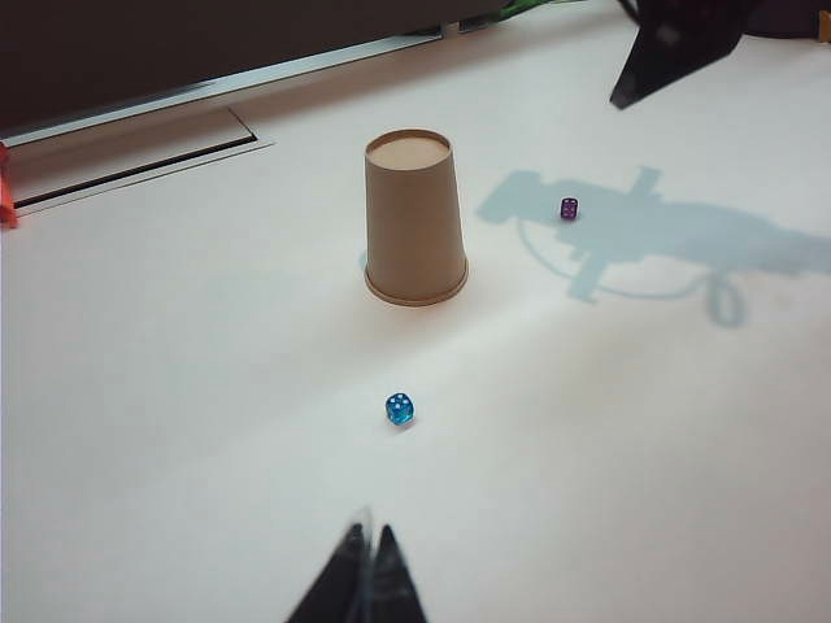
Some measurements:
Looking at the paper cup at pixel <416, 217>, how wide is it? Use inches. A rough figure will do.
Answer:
2 inches
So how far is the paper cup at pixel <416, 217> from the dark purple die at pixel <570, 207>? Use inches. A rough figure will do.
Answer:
6 inches
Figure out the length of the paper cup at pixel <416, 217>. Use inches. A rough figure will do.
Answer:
4 inches
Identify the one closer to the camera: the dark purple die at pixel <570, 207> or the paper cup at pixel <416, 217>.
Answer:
the paper cup
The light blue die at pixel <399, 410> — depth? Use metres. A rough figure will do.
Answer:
0.31 metres
